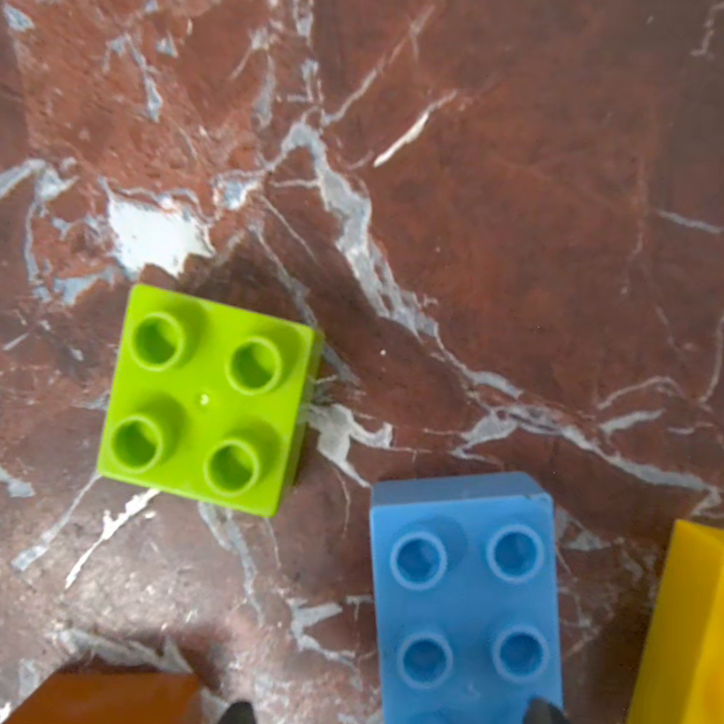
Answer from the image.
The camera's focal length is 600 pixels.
### Teleop here, how wide is the small green brick at pixel (216, 367) so I can set the jaws?
Approx. 3.3 centimetres.

### Let me check the distance from the small green brick at pixel (216, 367) to the long light-blue lego brick at pixel (463, 532).
Approx. 5.0 centimetres.

